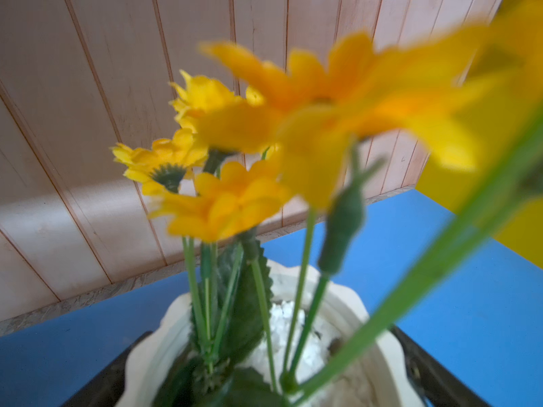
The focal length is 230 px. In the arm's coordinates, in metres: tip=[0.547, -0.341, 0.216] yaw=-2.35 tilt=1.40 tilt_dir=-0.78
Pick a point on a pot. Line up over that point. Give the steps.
Pot: at (151, 359)
Going straight down, the gripper lands at: (271, 337)
Error right in the picture ≈ -0.039 m
Error up in the picture ≈ -0.015 m
Picture right, in the arm's axes = (cos(yaw), sin(yaw)) = (cos(-2.35), sin(-2.35)) = (-0.703, -0.711)
Picture up, in the arm's axes = (-sin(yaw), cos(yaw)) = (0.711, -0.703)
Move = error right · picture right + error up · picture up = -0.039 · (-0.703, -0.711) + (-0.015) · (0.711, -0.703) = (0.017, 0.038) m
New position = tip + move = (0.547, -0.341) + (0.017, 0.038) = (0.564, -0.303) m
Distance to move = √(0.017² + 0.038²) = 0.042 m
Lined up before the move (within 0.02 m)? 0.042 ≥ 0.02, so no
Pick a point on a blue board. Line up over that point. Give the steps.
Blue board: at (510, 329)
Going straight down, the gripper lands at: (271, 337)
Error right in the picture ≈ 0.161 m
Error up in the picture ≈ 0.029 m
Picture right, in the arm's axes = (cos(yaw), sin(yaw)) = (cos(-2.35), sin(-2.35)) = (-0.703, -0.711)
Picture up, in the arm's axes = (-sin(yaw), cos(yaw)) = (0.711, -0.703)
Move = error right · picture right + error up · picture up = 0.161 · (-0.703, -0.711) + 0.029 · (0.711, -0.703) = (-0.093, -0.135) m
New position = tip + move = (0.547, -0.341) + (-0.093, -0.135) = (0.454, -0.476) m
Distance to move = √((-0.093)² + (-0.135)²) = 0.164 m
Lined up before the move (within 0.02 m)? 0.164 ≥ 0.02, so no
